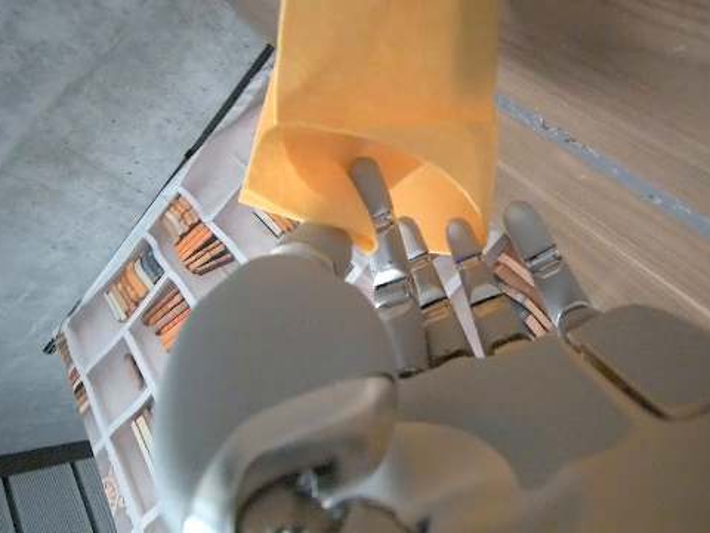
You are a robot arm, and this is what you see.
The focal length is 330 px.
- which farther the surface at (522, 178) or the surface at (585, 40): The surface at (522, 178).
- depth of the surface at (617, 273): 32.4 centimeters.
- range to the surface at (570, 194): 31.4 centimeters.
